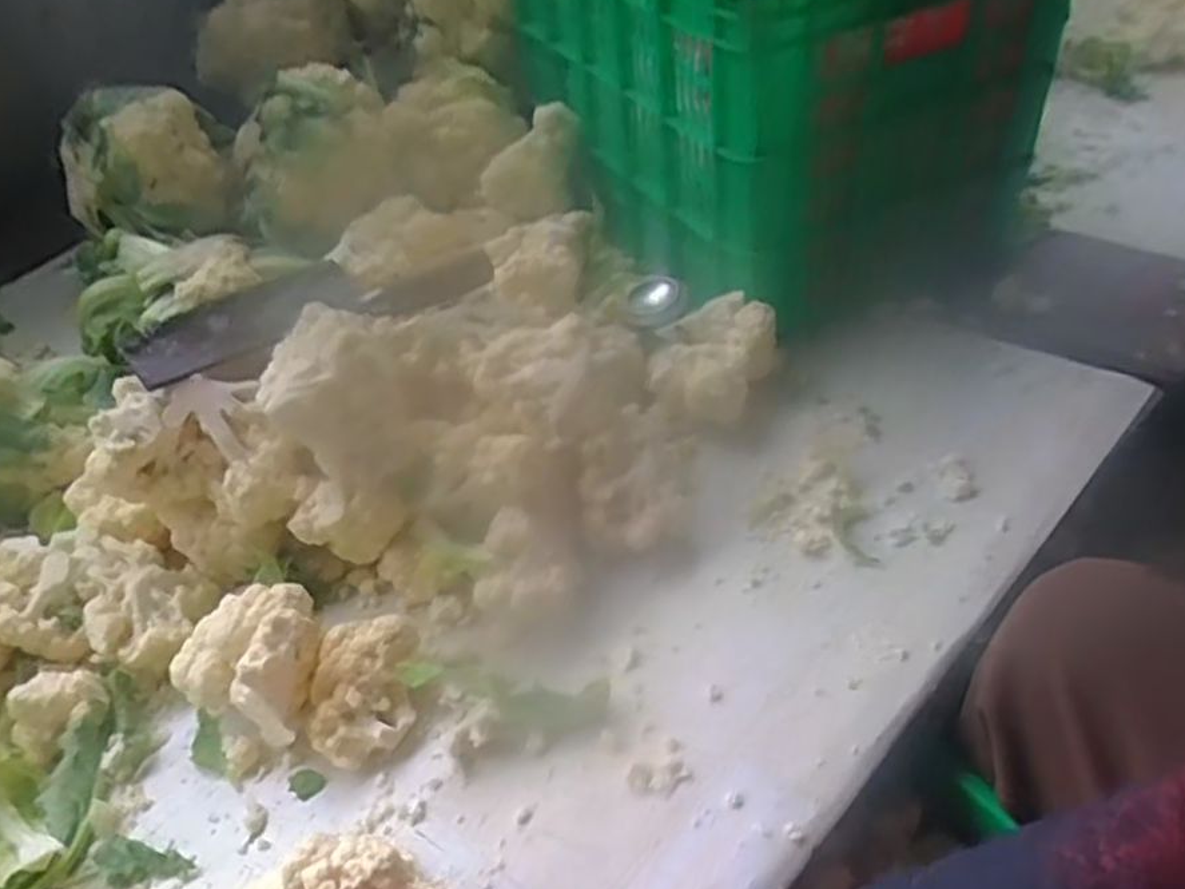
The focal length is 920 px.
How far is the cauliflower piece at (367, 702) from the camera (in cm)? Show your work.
Edges: (361, 618), (360, 772)
Physical size: about 9.9 cm
Apparent size = sqrt((361 - 360)^2 + (772 - 618)^2) = 154 px
Distance = focal length * physical size / apparent size = 920 * 9.9 / 154 = 59.1 cm
